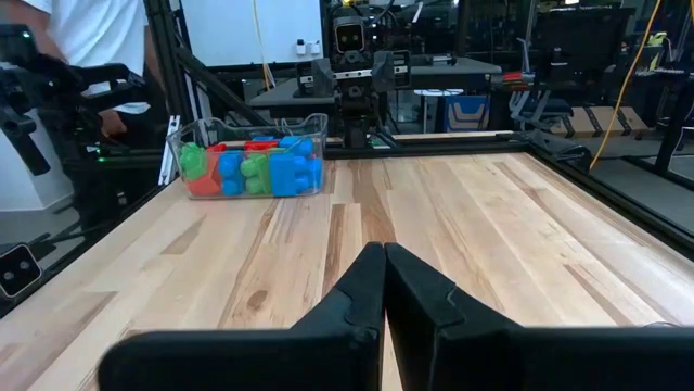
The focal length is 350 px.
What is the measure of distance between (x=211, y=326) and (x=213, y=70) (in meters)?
3.373

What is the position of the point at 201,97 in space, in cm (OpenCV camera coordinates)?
(-33.1, -21.3, 75.8)

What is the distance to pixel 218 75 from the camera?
3.257 meters

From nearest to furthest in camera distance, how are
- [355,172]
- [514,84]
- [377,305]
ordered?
[377,305] → [355,172] → [514,84]

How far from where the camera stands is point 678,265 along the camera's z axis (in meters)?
0.386

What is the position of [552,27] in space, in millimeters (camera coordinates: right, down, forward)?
(1186, -1000, 2074)

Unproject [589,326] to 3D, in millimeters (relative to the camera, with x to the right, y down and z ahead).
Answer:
(212, 117, 312)

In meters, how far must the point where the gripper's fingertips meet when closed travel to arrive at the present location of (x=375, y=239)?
0.356

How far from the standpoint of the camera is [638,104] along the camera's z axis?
404.2cm

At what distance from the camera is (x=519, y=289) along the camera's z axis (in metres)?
0.362

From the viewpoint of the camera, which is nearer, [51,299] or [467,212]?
[51,299]

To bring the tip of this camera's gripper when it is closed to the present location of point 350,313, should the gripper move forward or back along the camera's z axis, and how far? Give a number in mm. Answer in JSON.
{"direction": "back", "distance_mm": 46}

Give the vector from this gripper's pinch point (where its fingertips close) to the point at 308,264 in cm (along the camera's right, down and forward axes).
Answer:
(-6.4, 6.3, 30.8)

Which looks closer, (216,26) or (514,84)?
(514,84)

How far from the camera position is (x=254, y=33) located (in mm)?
3106

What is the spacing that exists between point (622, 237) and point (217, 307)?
0.494m

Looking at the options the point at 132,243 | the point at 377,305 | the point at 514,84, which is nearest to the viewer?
the point at 377,305

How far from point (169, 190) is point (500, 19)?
4065 millimetres

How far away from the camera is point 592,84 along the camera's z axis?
2.246 metres

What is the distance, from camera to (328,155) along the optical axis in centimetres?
77.5

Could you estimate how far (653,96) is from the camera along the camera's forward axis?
3900mm

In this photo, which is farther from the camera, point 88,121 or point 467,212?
point 88,121

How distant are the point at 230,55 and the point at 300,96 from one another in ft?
7.934

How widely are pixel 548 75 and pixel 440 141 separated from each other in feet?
6.022

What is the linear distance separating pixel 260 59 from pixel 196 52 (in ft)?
1.859

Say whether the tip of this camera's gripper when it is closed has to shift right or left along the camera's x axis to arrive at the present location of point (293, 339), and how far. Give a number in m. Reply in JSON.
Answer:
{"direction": "left", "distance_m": 0.017}

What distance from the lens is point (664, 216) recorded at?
456 mm
